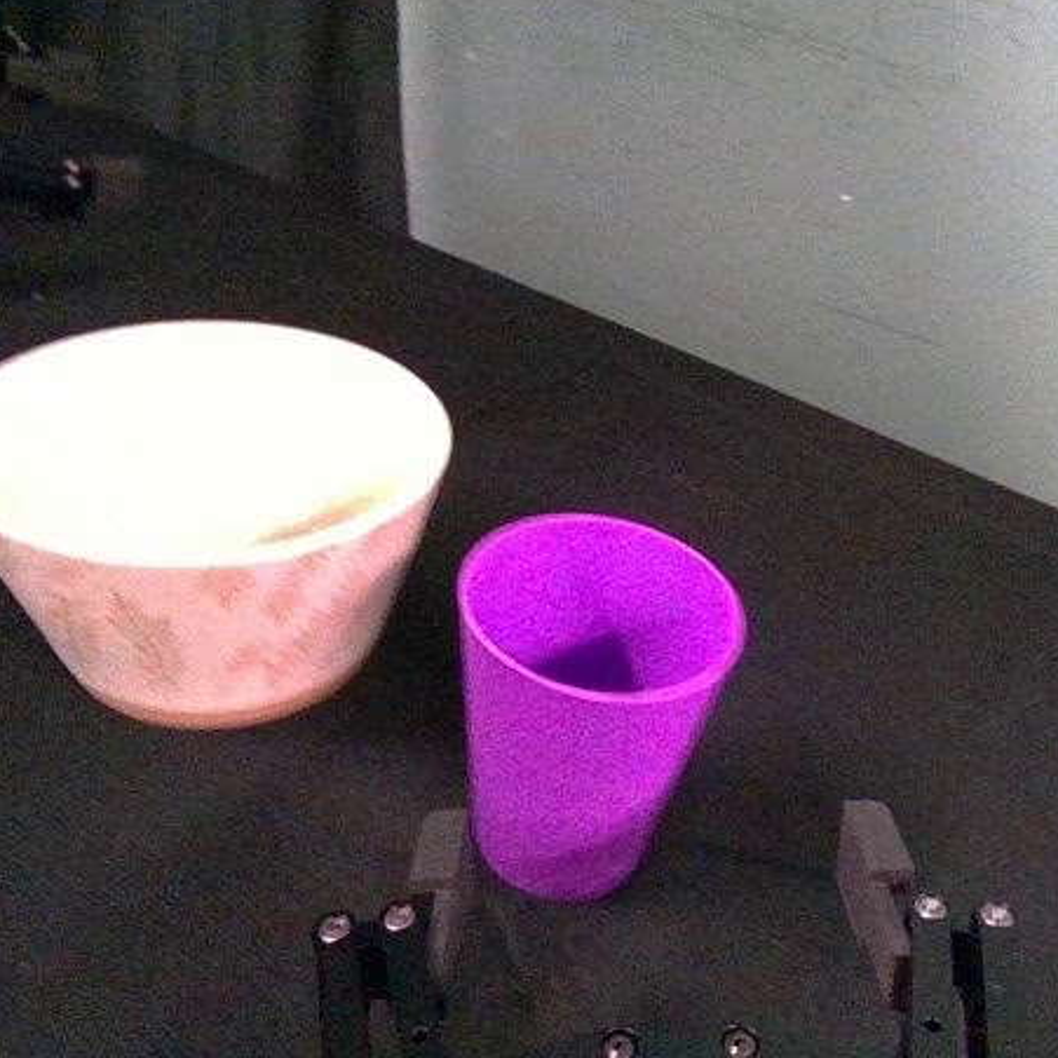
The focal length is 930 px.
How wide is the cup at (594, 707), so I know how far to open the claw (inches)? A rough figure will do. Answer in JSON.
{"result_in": 2}

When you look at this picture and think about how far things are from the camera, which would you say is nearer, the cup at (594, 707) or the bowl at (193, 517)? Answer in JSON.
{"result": "cup"}

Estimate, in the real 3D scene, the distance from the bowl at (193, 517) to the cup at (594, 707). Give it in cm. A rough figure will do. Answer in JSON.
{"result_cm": 20}

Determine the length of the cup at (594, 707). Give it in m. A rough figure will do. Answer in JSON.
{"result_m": 0.10}

